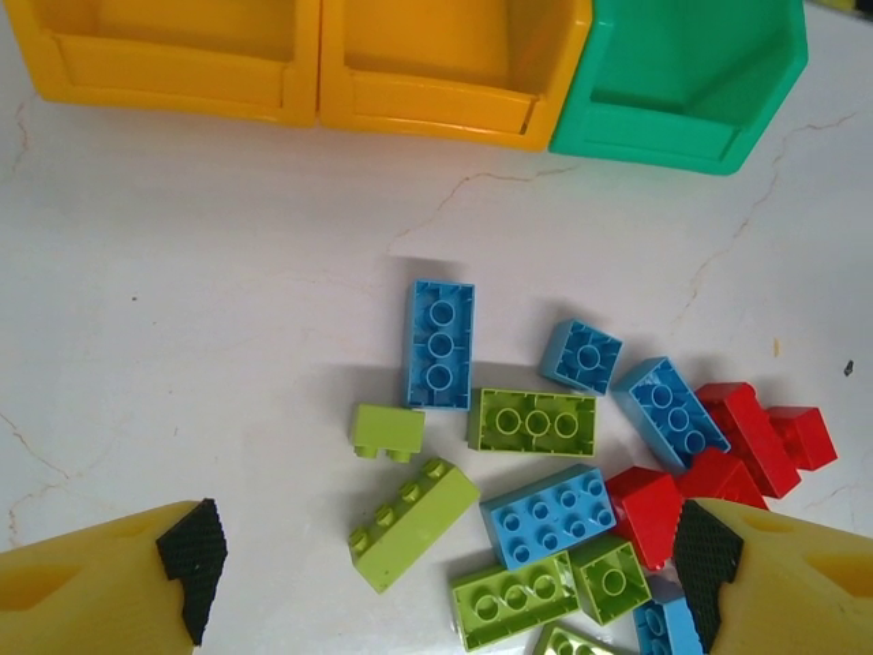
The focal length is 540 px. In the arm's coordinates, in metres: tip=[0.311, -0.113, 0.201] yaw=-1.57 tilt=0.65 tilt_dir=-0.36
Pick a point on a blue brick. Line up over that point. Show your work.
Blue brick: pixel (540, 519)
Where the gripper would land: (356, 456)
Gap right in the picture ≈ 0.091 m
Gap up in the picture ≈ -0.033 m
Picture right, in the arm's axes = (cos(yaw), sin(yaw)) = (cos(-1.57), sin(-1.57)) = (0.001, -1.000)
Picture up, in the arm's axes = (-sin(yaw), cos(yaw)) = (1.000, 0.001)
Move = gap right × picture right + gap up × picture up = 0.091 × (0.001, -1.000) + (-0.033) × (1.000, 0.001) = (-0.033, -0.091) m
Target = tip + move = (0.311, -0.113) + (-0.033, -0.091) = (0.278, -0.204) m
Length of the move = √((-0.033)² + (-0.091)²) = 0.097 m
Lined up already (within 0.02 m)? 0.097 ≥ 0.02, so no
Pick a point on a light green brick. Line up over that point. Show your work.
Light green brick: pixel (434, 498)
Where the gripper would land: (356, 456)
Gap right in the picture ≈ 0.035 m
Gap up in the picture ≈ -0.019 m
Picture right, in the arm's axes = (cos(yaw), sin(yaw)) = (cos(-1.57), sin(-1.57)) = (0.001, -1.000)
Picture up, in the arm's axes = (-sin(yaw), cos(yaw)) = (1.000, 0.001)
Move = gap right × picture right + gap up × picture up = 0.035 × (0.001, -1.000) + (-0.019) × (1.000, 0.001) = (-0.019, -0.035) m
Target = tip + move = (0.311, -0.113) + (-0.019, -0.035) = (0.292, -0.148) m
Length of the move = √((-0.019)² + (-0.035)²) = 0.040 m
Lined up already (within 0.02 m)? 0.040 ≥ 0.02, so no
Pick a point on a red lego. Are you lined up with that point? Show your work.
Red lego: pixel (731, 405)
Where the gripper would land: (356, 456)
Gap right in the picture ≈ 0.203 m
Gap up in the picture ≈ 0.021 m
Picture right, in the arm's axes = (cos(yaw), sin(yaw)) = (cos(-1.57), sin(-1.57)) = (0.001, -1.000)
Picture up, in the arm's axes = (-sin(yaw), cos(yaw)) = (1.000, 0.001)
Move = gap right × picture right + gap up × picture up = 0.203 × (0.001, -1.000) + 0.021 × (1.000, 0.001) = (0.021, -0.203) m
Target = tip + move = (0.311, -0.113) + (0.021, -0.203) = (0.332, -0.316) m
Length of the move = √(0.021² + (-0.203)²) = 0.204 m
Lined up (within 0.02 m)? 0.204 ≥ 0.02, so no
